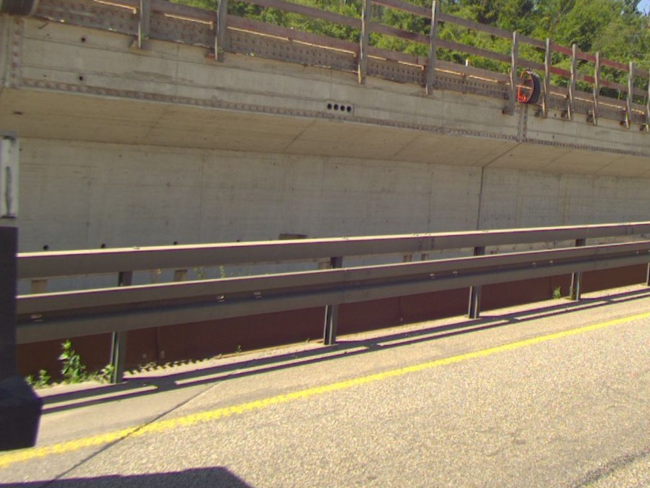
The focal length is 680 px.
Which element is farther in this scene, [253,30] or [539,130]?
[539,130]

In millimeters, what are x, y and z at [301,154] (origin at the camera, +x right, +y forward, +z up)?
(-414, 12193, 1560)

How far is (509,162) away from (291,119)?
659 cm

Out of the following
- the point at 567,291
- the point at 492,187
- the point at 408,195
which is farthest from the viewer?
the point at 492,187

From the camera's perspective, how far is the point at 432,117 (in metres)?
12.6

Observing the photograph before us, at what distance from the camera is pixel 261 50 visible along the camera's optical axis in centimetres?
1033

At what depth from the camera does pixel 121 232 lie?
10450mm

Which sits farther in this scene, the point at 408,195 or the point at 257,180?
the point at 408,195

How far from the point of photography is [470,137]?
1338 cm

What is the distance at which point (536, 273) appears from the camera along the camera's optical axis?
7.70 metres

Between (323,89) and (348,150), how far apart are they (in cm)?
181

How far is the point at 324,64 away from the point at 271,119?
1.24 metres

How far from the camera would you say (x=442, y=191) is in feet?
47.3

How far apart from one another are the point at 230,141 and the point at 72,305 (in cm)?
332

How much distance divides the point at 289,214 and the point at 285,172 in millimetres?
732

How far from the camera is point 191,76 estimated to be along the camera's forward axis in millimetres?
9731

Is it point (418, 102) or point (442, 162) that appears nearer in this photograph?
point (418, 102)

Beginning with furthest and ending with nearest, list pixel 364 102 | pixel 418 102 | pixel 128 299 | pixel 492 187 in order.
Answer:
pixel 492 187
pixel 418 102
pixel 364 102
pixel 128 299

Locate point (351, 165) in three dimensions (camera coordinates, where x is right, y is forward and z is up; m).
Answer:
(0.52, 12.88, 1.44)

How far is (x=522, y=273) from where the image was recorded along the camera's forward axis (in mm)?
7579

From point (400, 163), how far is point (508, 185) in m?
3.51

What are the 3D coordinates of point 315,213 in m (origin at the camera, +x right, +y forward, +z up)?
(-0.15, 12.53, 0.55)

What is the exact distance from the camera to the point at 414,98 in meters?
12.3
